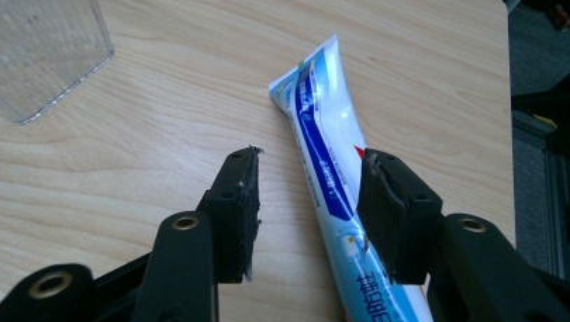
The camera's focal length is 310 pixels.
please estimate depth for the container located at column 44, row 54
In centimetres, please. 17.0 centimetres
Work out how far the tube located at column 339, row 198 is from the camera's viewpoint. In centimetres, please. 14.6 centimetres
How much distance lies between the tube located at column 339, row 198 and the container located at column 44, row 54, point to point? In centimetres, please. 18.0 centimetres
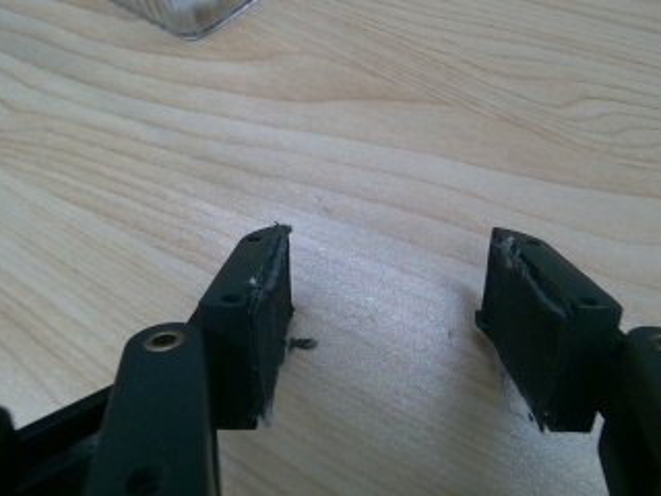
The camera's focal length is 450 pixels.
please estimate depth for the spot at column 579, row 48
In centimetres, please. 15.5 centimetres
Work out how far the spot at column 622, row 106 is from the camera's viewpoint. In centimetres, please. 14.1 centimetres
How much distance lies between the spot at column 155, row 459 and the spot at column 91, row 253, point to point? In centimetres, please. 8.6 centimetres
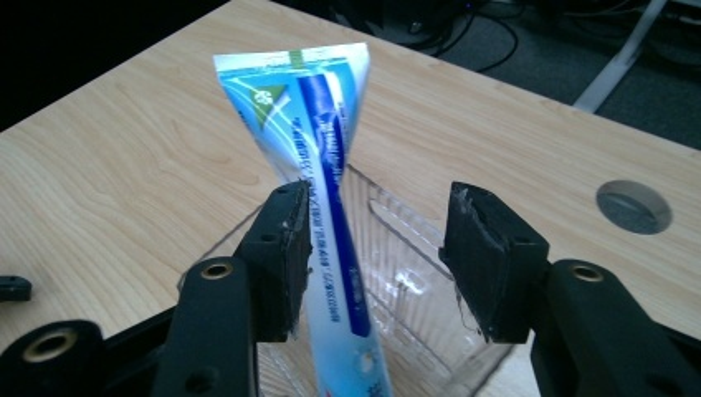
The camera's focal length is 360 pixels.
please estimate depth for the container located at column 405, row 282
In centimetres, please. 18.6 centimetres
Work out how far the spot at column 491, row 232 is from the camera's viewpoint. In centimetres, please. 8.2 centimetres
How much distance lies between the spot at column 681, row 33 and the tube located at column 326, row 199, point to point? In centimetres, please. 196.9 centimetres
